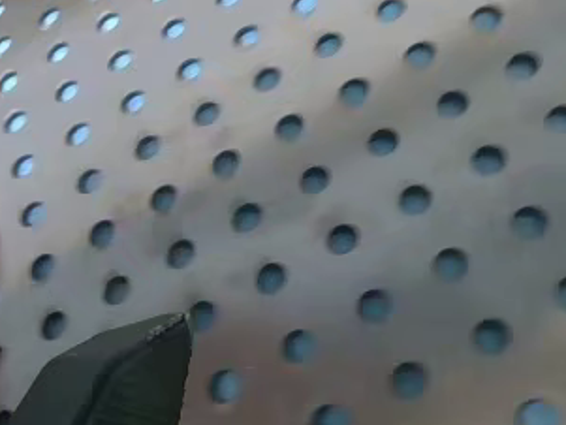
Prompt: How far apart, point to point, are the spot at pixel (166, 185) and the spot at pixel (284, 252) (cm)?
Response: Around 3.5 cm.

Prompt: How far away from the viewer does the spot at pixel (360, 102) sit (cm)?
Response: The spot at pixel (360, 102) sits about 15.4 cm away.

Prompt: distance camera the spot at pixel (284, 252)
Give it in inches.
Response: That's 5.5 in.

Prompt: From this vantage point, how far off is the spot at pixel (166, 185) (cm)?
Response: 16.2 cm from the camera.

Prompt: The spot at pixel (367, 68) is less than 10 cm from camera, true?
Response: No

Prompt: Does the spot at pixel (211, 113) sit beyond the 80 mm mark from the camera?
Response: Yes

